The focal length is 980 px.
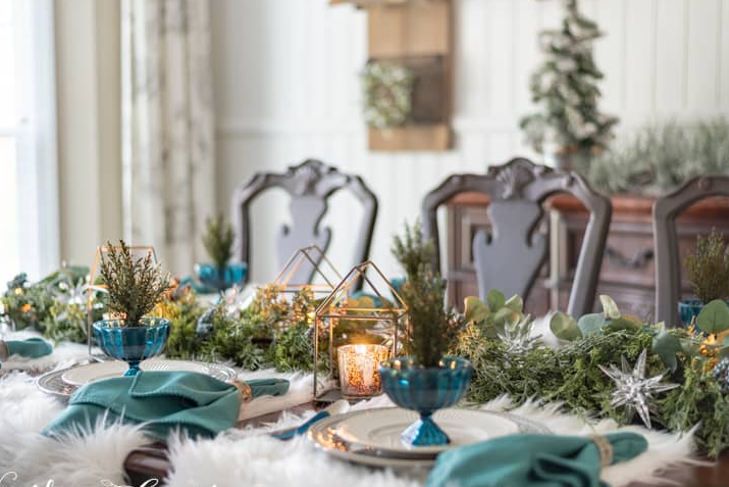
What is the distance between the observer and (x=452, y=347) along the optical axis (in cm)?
146

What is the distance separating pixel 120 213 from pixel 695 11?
251 cm

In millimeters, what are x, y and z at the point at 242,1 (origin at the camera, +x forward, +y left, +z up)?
(4603, 576, 1137)

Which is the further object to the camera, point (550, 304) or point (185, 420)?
point (550, 304)

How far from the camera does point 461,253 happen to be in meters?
3.44

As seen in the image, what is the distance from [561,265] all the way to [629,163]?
0.40m

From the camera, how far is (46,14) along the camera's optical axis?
3996 mm

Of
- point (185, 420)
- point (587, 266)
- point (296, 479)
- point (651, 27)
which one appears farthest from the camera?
point (651, 27)

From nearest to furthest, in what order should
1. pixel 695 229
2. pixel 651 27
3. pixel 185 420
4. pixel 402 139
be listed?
pixel 185 420 → pixel 695 229 → pixel 651 27 → pixel 402 139

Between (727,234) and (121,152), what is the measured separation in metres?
2.61

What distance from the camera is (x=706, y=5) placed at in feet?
10.7

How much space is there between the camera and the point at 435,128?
3936 mm

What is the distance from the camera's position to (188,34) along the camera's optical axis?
442cm

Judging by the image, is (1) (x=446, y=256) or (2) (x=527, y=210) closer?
(2) (x=527, y=210)

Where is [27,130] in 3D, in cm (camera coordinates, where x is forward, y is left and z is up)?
(400, 139, 46)

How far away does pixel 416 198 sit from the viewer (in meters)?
4.05

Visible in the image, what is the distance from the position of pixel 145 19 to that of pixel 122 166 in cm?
64

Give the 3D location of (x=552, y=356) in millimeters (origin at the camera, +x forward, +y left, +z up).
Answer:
(1403, -270, -163)

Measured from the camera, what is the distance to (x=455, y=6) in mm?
3916

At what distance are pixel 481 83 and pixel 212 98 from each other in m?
1.37

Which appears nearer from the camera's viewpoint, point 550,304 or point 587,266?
point 587,266

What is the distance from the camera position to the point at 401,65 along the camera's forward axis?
4.01 metres

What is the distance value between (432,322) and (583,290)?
1.25 m
